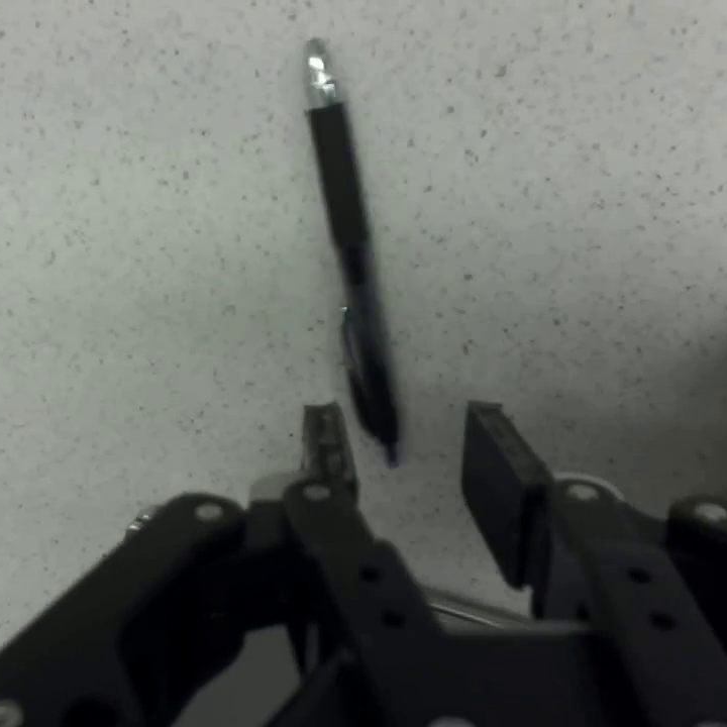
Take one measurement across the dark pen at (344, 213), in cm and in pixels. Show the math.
Real size ~ 13.4 cm
Opposite edges: (319, 39), (378, 440)
Apparent size = sqrt((378 - 319)**2 + (440 - 39)**2) = 405 px
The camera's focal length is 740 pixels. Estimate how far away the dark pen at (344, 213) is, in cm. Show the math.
Distance = focal length * real size / apparent size = 740 * 13.4 / 405 = 24.5 cm
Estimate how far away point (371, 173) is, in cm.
23.1
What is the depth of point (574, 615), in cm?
10.4
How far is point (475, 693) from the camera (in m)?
0.077
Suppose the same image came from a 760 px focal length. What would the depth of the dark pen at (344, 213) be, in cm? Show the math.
Distance = focal length * real size / apparent size = 760 * 13.4 / 405 = 25.1 cm
